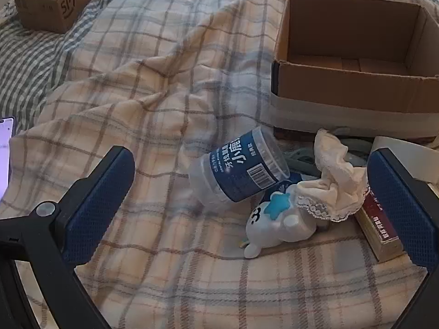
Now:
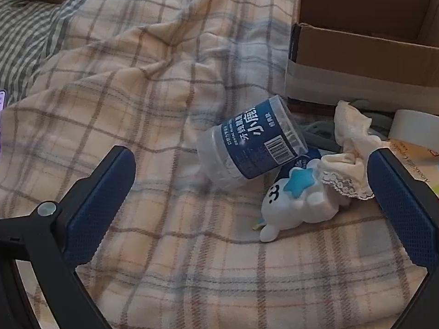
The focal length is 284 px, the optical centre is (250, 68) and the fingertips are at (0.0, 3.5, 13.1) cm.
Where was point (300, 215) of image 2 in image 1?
[279, 235]
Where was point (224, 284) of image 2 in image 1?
[210, 294]
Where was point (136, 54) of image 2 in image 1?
[135, 86]
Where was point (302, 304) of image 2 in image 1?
[279, 314]
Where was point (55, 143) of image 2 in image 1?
[62, 169]
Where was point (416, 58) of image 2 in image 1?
[393, 87]
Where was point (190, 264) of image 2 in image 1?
[181, 277]
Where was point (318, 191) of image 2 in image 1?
[293, 214]
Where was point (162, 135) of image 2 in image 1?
[159, 162]
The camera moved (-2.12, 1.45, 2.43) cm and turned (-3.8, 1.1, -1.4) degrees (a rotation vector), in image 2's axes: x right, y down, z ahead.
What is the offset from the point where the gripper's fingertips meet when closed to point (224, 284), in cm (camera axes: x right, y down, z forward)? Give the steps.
Same point in image 1: (210, 294)
Lens distortion: too large to triangulate
Estimated depth ≈ 16.1 cm
Right of the camera ≈ -1.9 cm
Down from the camera ≈ 15.5 cm
From the fingertips = (right, down, depth) − fingertips = (-1.9, 15.5, 16.1) − (0.0, 3.5, 13.1) = (-1.9, 12.0, 3.0) cm
Between the fingers? no
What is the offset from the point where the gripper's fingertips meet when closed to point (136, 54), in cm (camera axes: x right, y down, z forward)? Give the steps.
Same point in image 1: (135, 86)
Lens distortion: too large to triangulate
Estimated depth ≈ 34.6 cm
Right of the camera ≈ -14.7 cm
Down from the camera ≈ -1.9 cm
From the fingertips = (right, down, depth) − fingertips = (-14.7, -1.9, 34.6) − (0.0, 3.5, 13.1) = (-14.7, -5.4, 21.5) cm
Between the fingers? no
